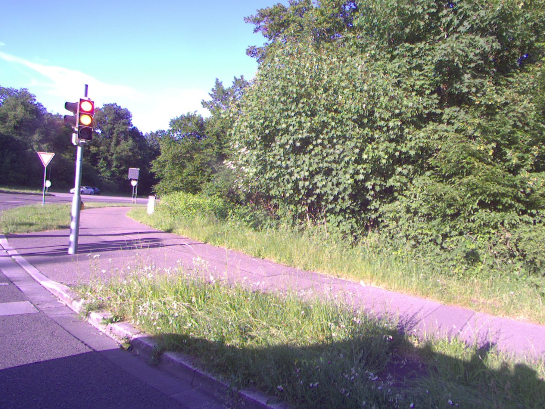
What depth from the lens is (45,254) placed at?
8189 millimetres

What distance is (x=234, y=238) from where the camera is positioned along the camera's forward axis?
10.9 metres

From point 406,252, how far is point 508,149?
3099 mm

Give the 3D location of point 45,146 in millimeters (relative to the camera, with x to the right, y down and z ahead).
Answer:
(-39863, -9862, 69593)

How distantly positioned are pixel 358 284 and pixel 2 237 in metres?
8.72

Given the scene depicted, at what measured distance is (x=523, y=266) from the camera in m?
7.11

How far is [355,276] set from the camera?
300 inches

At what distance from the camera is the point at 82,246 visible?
946cm

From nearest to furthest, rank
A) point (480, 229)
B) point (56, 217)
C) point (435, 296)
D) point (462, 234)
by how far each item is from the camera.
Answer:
point (435, 296)
point (480, 229)
point (462, 234)
point (56, 217)

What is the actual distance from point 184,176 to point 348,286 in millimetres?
22762

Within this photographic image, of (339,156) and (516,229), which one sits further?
(339,156)

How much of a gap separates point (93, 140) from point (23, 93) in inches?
2969

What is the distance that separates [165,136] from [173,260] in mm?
22476

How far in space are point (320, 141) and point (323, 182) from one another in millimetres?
1143

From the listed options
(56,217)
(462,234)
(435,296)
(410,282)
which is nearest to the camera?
(435,296)

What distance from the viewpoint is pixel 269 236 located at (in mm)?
10614

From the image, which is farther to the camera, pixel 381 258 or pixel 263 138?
pixel 263 138

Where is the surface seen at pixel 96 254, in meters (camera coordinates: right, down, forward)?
(-3.82, 1.07, 8.43)

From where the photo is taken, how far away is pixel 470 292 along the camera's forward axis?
22.0ft

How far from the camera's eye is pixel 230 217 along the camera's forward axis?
1484 cm

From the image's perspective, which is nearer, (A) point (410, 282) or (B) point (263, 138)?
(A) point (410, 282)

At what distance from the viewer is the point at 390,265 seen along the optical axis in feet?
27.7

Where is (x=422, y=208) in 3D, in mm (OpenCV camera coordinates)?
(3633, 102, 8607)
